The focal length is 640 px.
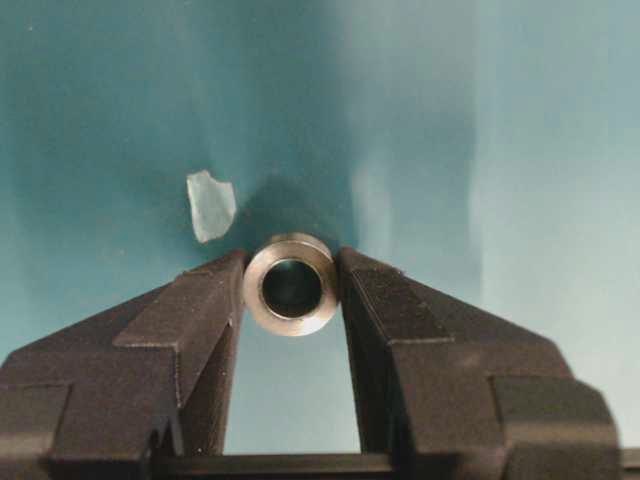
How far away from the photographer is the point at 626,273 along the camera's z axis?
17.4 cm

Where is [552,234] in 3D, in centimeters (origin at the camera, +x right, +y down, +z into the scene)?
(6.6, 0.0, 17.0)

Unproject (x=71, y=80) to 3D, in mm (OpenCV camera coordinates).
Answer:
(-59, -39, 159)

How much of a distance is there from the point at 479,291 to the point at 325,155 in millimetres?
56

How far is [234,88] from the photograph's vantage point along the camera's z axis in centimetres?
16.1

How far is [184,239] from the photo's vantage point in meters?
0.168

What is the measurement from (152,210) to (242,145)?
2.9 centimetres

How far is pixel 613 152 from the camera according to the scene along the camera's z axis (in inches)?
6.54

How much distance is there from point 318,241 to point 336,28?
5.4 centimetres

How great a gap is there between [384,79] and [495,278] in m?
0.061

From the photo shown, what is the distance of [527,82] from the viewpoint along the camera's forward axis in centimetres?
16.2

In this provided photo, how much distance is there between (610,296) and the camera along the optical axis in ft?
0.576

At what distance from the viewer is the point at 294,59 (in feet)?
0.524

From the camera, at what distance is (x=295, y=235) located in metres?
0.165

